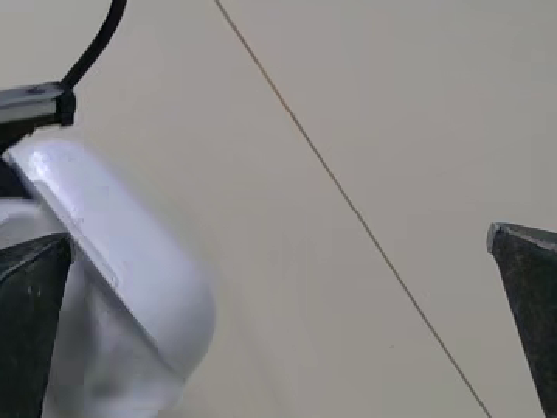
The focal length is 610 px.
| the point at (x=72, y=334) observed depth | 0.100 m |
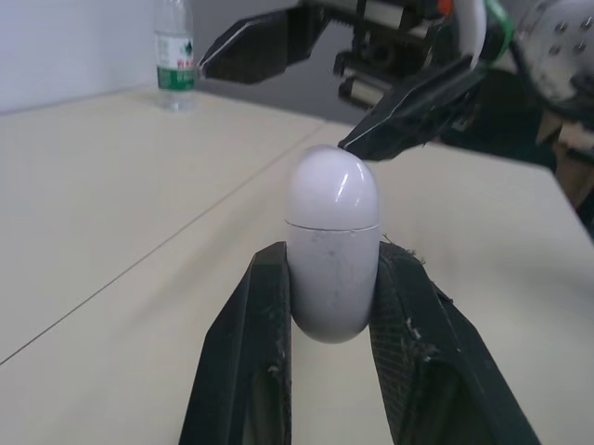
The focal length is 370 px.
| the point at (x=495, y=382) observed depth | 0.057 m |
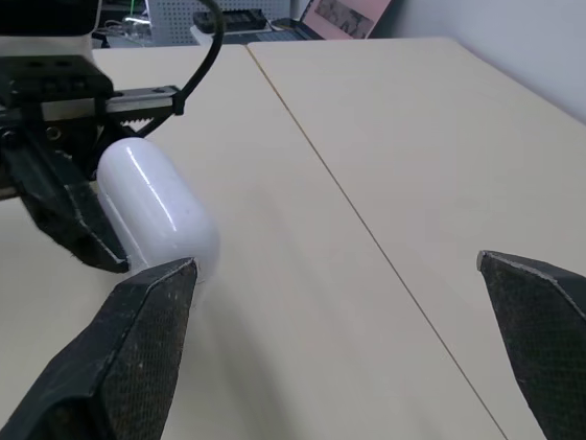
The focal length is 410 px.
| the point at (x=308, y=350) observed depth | 0.270 m |
